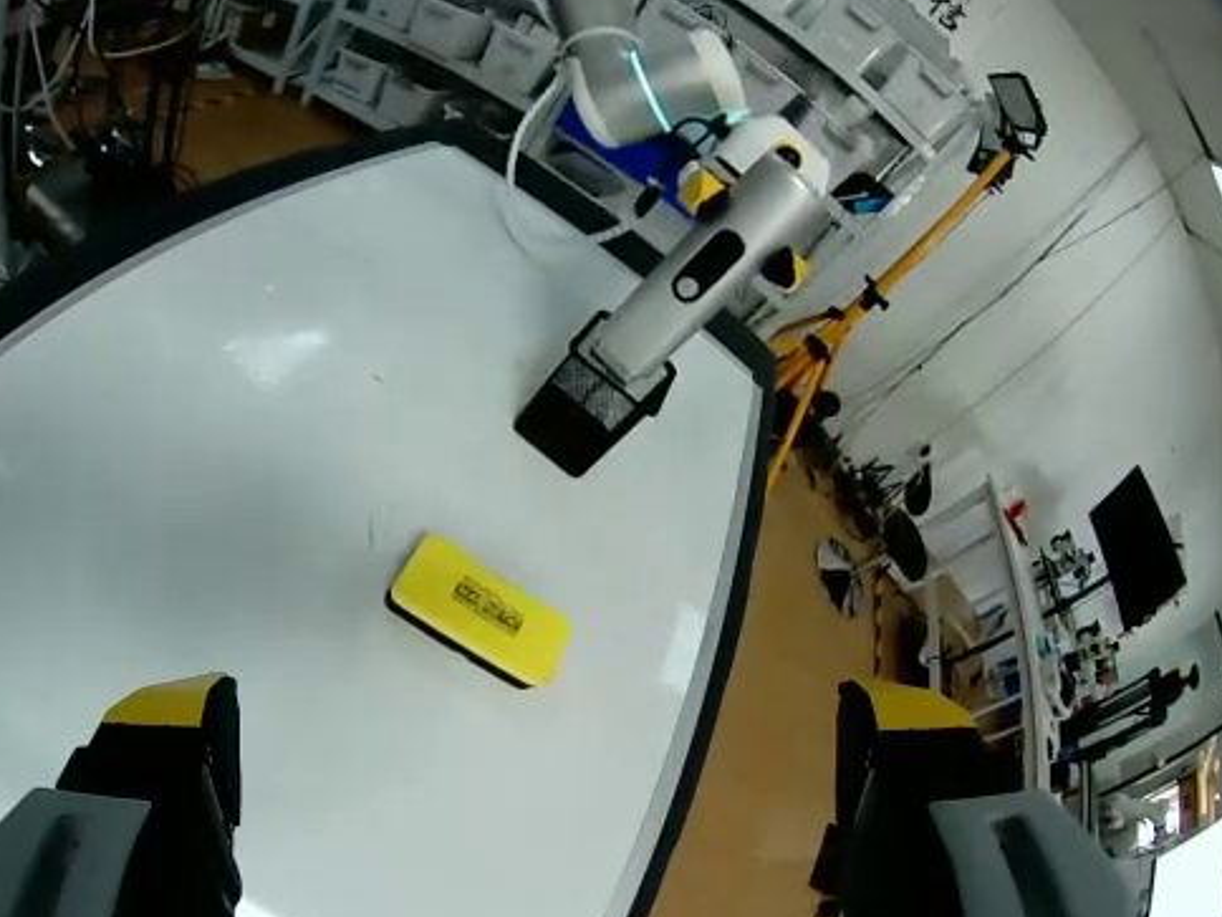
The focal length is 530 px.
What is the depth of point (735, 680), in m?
1.420
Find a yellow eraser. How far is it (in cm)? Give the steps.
Position in the image: (460, 602)
Endpoints: (407, 566), (558, 662)
Size in the image = sqrt((558 - 407)^2 + (662 - 566)^2) = 179 px
Physical size: about 10.8 cm
Depth = focal length * physical size / size in the image = 530 * 10.8 / 179 = 32.0 cm
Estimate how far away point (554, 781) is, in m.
0.287
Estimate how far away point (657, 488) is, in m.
0.479
